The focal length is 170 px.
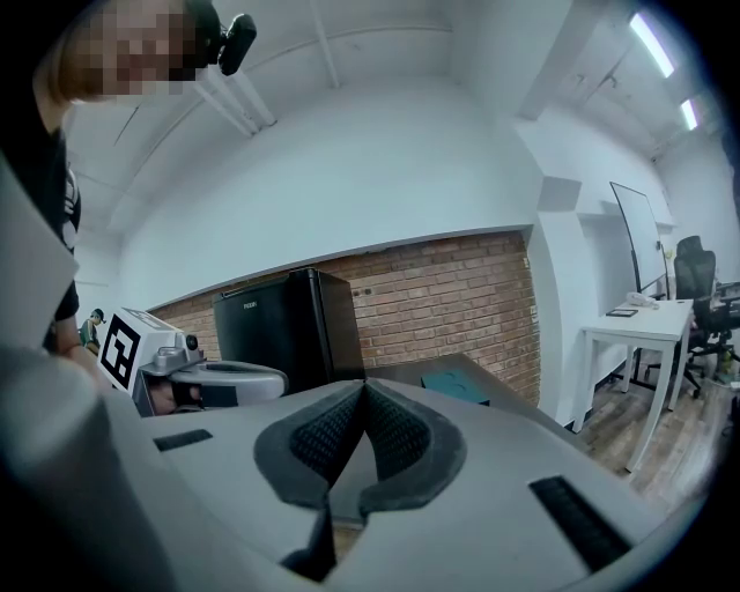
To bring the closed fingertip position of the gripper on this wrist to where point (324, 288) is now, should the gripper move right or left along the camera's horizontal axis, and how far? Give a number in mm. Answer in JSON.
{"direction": "left", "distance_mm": 119}

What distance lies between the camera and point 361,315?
1.012m

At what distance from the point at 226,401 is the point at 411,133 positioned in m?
1.463

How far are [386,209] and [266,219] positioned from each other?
773 mm

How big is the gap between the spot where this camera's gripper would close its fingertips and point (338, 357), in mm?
424

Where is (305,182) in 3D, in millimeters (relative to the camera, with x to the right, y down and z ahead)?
(-398, -713, 978)

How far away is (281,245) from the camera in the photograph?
0.970m

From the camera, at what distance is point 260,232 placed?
3.281 feet

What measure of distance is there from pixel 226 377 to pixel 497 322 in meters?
1.200

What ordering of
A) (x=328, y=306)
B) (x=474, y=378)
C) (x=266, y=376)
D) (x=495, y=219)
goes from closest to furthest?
1. (x=266, y=376)
2. (x=328, y=306)
3. (x=474, y=378)
4. (x=495, y=219)

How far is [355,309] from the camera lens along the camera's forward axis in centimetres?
101.8

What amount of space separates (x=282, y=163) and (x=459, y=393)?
63.94 inches

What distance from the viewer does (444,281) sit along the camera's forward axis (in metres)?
0.963

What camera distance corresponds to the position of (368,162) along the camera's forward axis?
3.047ft

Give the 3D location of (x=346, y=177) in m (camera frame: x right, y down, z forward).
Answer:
(-0.130, -0.700, 0.940)

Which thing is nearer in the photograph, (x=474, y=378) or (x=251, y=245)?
(x=474, y=378)

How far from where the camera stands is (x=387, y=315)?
99.2 cm

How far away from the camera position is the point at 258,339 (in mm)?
450

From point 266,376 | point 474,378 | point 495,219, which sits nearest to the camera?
point 266,376

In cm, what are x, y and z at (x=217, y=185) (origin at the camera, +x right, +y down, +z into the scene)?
(-133.0, -95.6, 111.6)

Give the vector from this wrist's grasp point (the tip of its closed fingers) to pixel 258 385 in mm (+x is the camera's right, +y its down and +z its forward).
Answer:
(-90, 29, 23)

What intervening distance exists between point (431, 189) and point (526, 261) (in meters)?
0.772

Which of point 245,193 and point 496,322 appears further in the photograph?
point 245,193

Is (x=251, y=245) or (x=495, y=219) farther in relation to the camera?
(x=251, y=245)

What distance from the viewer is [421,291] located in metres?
0.977

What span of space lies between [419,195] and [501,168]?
63.8 cm

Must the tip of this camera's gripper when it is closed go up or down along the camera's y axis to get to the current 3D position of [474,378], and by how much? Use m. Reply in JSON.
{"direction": "down", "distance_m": 0.291}
